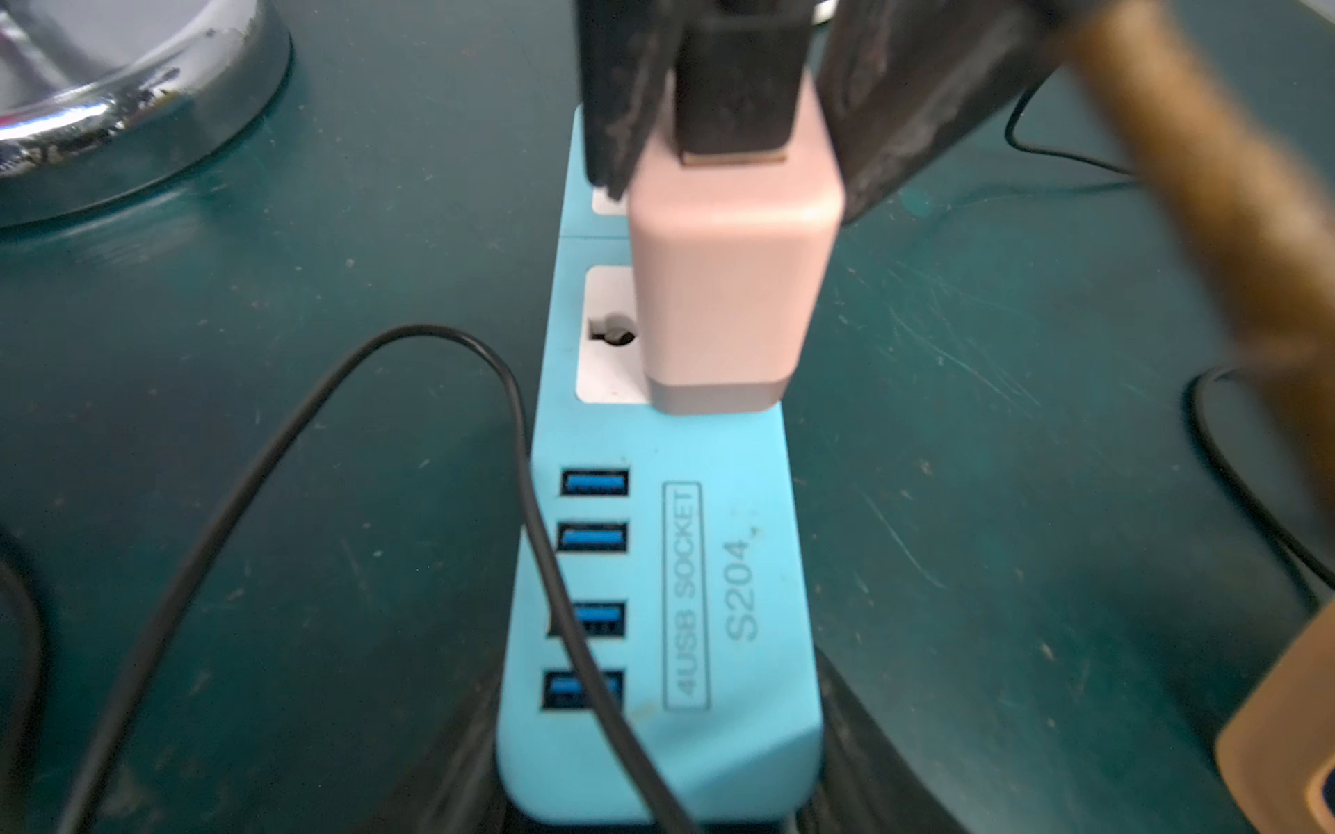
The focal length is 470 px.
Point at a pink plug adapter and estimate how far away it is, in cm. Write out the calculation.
Pixel: (734, 224)
Endpoints: (632, 253), (835, 236)
Span in pixels = sqrt((835 - 632)**2 + (253 - 236)**2) = 204 px
True span ~ 2.7 cm
Distance from the camera = focal length * true span / span in pixels = 470 * 2.7 / 204 = 6.2 cm
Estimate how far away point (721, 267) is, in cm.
6.3
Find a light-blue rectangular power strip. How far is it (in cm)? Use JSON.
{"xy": [688, 580], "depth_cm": 7.6}
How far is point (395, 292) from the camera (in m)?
0.128
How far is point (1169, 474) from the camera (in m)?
0.127
